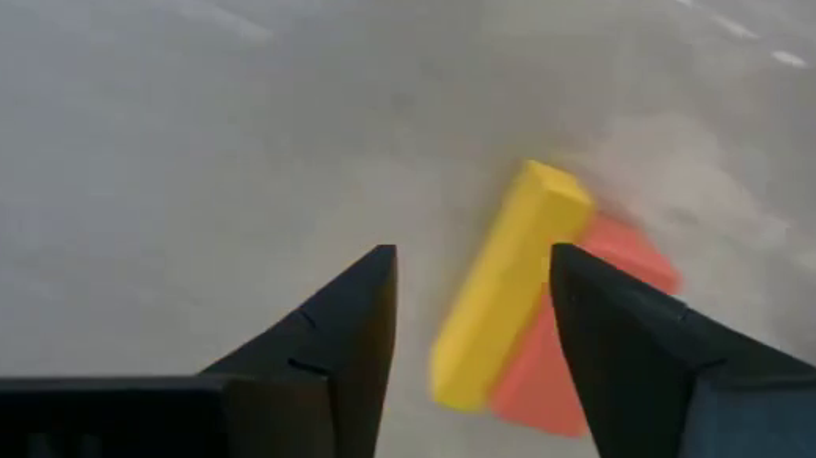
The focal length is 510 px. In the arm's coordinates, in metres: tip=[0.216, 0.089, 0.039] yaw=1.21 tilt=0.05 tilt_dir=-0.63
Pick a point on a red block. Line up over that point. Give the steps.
Red block: pixel (532, 400)
Where the gripper would land: (476, 188)
Offset right in the image: about 0.017 m
Offset up in the image: about -0.053 m
Image right, in the arm's axes = (cos(yaw), sin(yaw)) = (cos(1.21), sin(1.21)) = (0.353, 0.936)
Image up, in the arm's axes = (-sin(yaw), cos(yaw)) = (-0.936, 0.353)
Move = offset right * image right + offset up * image up = 0.017 * (0.353, 0.936) + (-0.053) * (-0.936, 0.353) = (0.056, -0.003) m
Target = tip + move = (0.216, 0.089) + (0.056, -0.003) = (0.272, 0.086) m
Distance to move = sqrt(0.056^2 + (-0.003)^2) = 0.056 m
Lined up to begin with (within 0.02 m)? 0.056 >= 0.02, so no
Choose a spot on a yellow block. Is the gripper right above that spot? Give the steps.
Yellow block: pixel (546, 210)
Where the gripper would land: (476, 188)
Offset right in the image: about 0.017 m
Offset up in the image: about 0.003 m
Image right, in the arm's axes = (cos(yaw), sin(yaw)) = (cos(1.21), sin(1.21)) = (0.353, 0.936)
Image up, in the arm's axes = (-sin(yaw), cos(yaw)) = (-0.936, 0.353)
Move = offset right * image right + offset up * image up = 0.017 * (0.353, 0.936) + 0.003 * (-0.936, 0.353) = (0.003, 0.017) m
Target = tip + move = (0.216, 0.089) + (0.003, 0.017) = (0.219, 0.106) m
Distance to move = sqrt(0.003^2 + 0.017^2) = 0.017 m
Lined up (within 0.02 m)? 0.017 < 0.02, so yes
